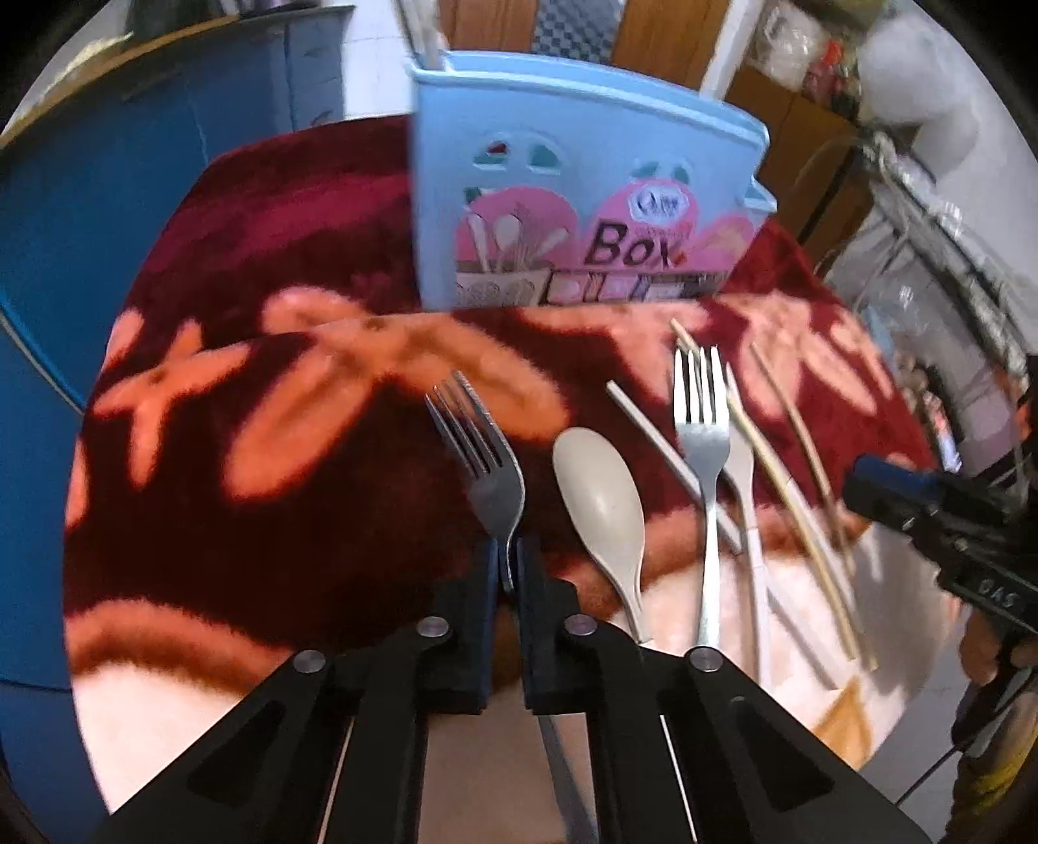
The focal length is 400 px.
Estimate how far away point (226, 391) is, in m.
0.139
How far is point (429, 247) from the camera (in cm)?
15.1
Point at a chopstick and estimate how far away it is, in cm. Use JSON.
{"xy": [780, 476], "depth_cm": 14.9}
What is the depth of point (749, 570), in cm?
12.7
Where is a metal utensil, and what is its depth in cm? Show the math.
Location: (473, 437)
Edge pixels: (466, 489), (519, 467)
Size in pixels = √((519 − 466)² + (489 − 467)²) = 57 px
Physical size ≈ 2.0 cm
Depth = focal length × physical size / size in pixels = 400 × 2.0 / 57 = 14.0 cm
